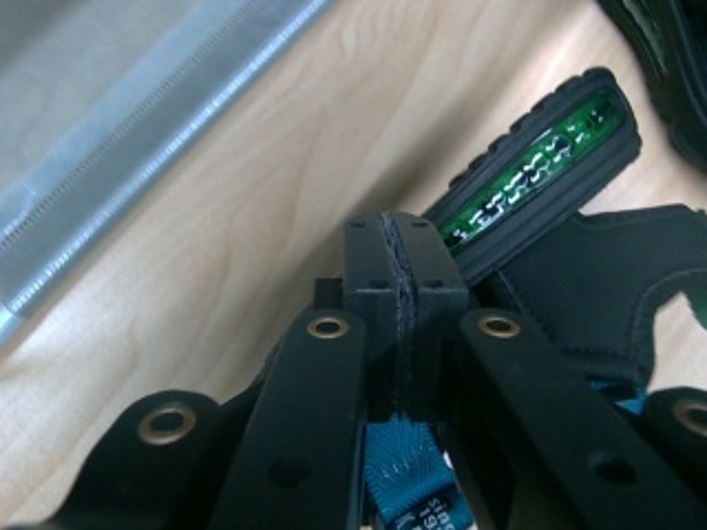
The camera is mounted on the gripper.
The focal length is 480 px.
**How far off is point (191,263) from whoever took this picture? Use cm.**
19.2

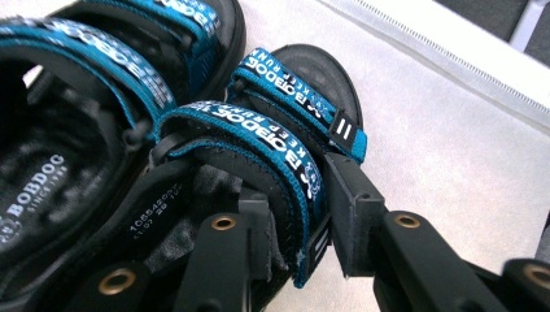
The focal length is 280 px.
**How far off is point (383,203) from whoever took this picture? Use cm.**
7.2

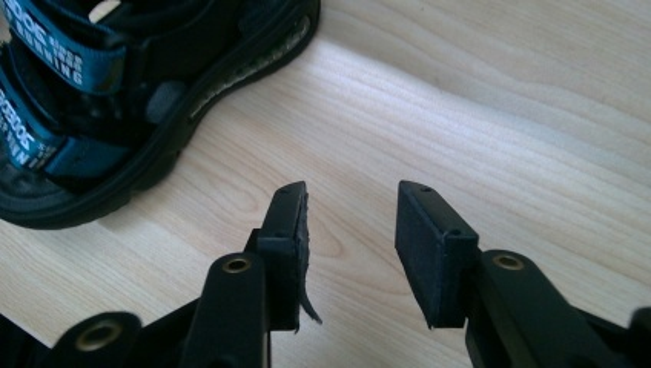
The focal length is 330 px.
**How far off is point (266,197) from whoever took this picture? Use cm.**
17.5

